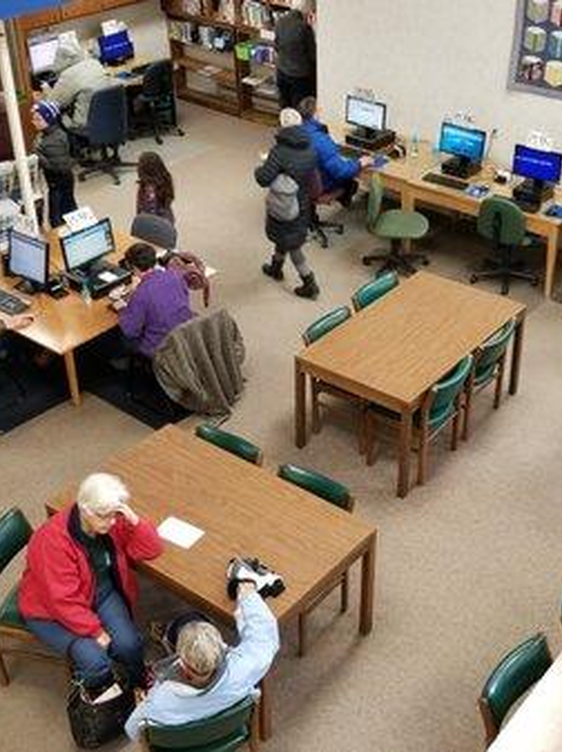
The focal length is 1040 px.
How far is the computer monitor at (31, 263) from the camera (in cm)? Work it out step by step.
Edges: (30, 234), (30, 286)
Physical span ≈ 34.3 cm
Apparent span = 286 − 234 = 52 px
Distance = focal length × physical span ÷ apparent span = 1040 × 34.3 ÷ 52 = 686.0 cm
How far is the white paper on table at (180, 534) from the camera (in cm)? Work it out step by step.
Edges: (160, 523), (197, 542)
Physical span ≈ 18.9 cm
Apparent span = √((197 − 160)² + (542 − 523)²) = 42 px
Distance = focal length × physical span ÷ apparent span = 1040 × 18.9 ÷ 42 = 468.0 cm
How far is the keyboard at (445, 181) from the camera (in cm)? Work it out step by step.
Edges: (423, 175), (467, 186)
Physical span ≈ 37.8 cm
Apparent span = √((467 − 423)² + (186 − 175)²) = 45 px
Distance = focal length × physical span ÷ apparent span = 1040 × 37.8 ÷ 45 = 873.6 cm
